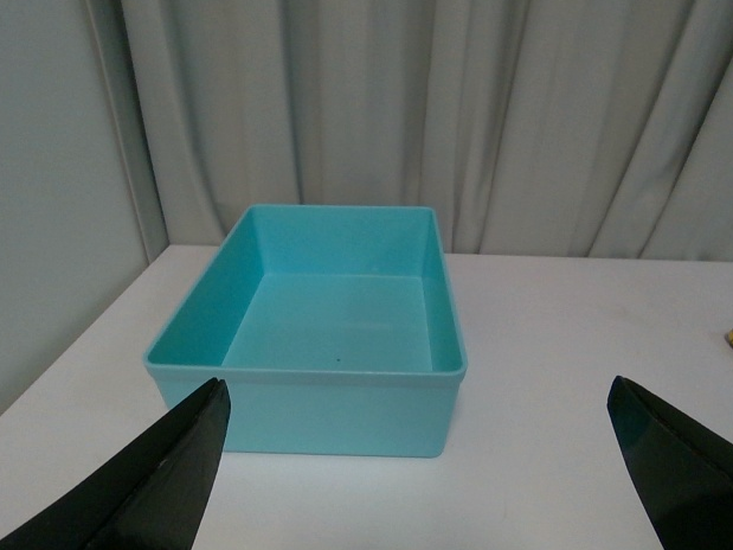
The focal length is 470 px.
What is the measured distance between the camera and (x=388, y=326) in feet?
1.800

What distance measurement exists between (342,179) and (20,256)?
0.363 meters

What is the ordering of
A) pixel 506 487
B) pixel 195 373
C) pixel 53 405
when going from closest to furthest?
pixel 195 373 < pixel 506 487 < pixel 53 405

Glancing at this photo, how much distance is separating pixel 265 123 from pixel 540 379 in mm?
432

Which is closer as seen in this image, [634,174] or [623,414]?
[623,414]

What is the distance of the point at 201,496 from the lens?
86 mm

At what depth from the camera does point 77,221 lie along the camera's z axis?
1.744 feet

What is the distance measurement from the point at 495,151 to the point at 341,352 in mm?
328

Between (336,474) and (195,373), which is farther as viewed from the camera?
(336,474)

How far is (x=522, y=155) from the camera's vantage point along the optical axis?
0.599 metres

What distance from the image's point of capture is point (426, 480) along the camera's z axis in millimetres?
374

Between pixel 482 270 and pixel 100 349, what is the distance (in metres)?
0.502

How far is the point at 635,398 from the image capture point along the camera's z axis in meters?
0.092

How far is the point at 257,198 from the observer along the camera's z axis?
63.4 centimetres

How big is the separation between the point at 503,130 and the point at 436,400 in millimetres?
390

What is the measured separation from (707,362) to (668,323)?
0.252 ft

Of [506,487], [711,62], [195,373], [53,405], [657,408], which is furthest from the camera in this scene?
[711,62]

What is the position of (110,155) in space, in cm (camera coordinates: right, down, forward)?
(-31.3, -14.6, 57.9)

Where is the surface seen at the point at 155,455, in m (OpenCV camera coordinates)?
(-0.033, 0.029, 0.074)

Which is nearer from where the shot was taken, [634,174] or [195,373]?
[195,373]

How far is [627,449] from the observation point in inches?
3.68

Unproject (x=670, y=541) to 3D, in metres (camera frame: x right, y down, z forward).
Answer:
(0.054, 0.047, 0.082)

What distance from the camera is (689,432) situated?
0.080m
